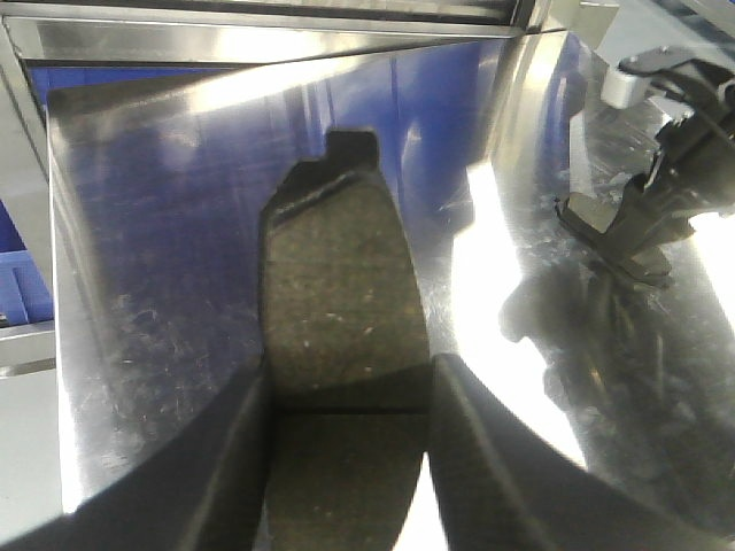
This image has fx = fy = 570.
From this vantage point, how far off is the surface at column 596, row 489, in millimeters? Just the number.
71
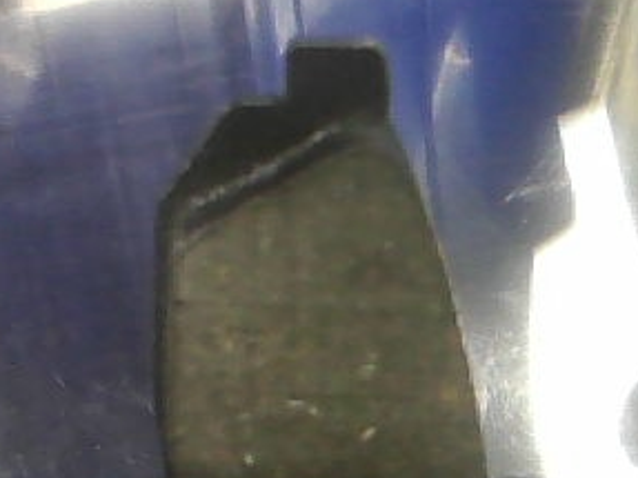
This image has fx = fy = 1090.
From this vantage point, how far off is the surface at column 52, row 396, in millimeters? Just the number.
394
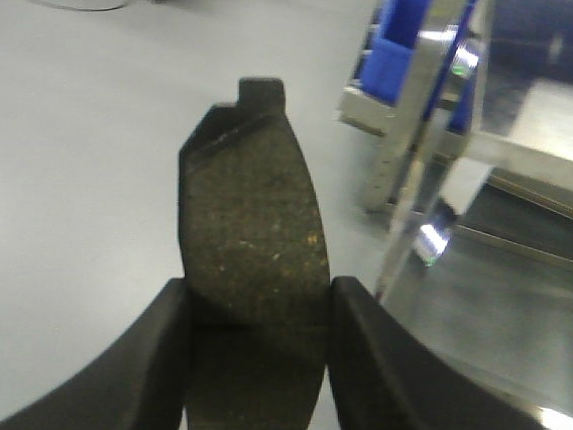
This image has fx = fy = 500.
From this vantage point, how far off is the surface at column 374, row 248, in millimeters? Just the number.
1393
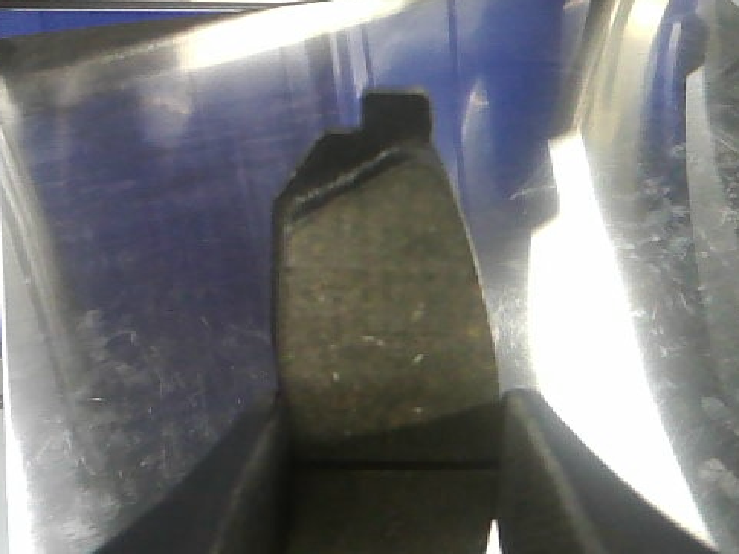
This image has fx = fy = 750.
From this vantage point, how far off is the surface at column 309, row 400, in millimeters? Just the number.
110
